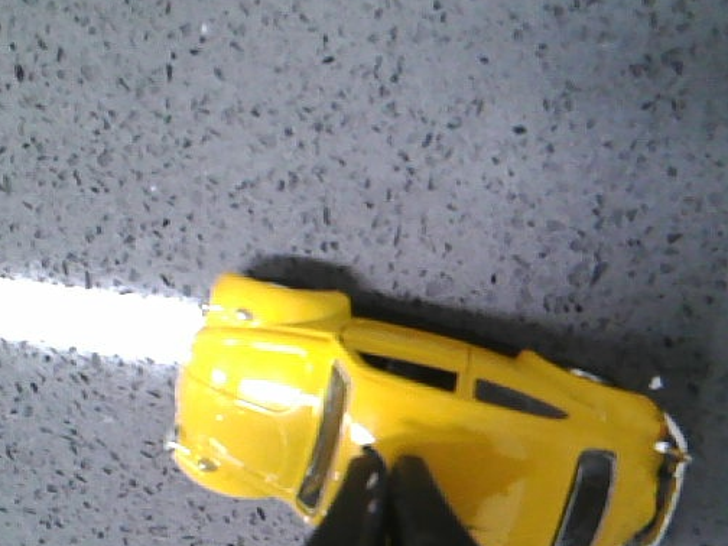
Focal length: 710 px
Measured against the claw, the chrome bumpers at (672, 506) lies right.
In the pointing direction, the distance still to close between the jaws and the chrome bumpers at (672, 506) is 2.4 cm.
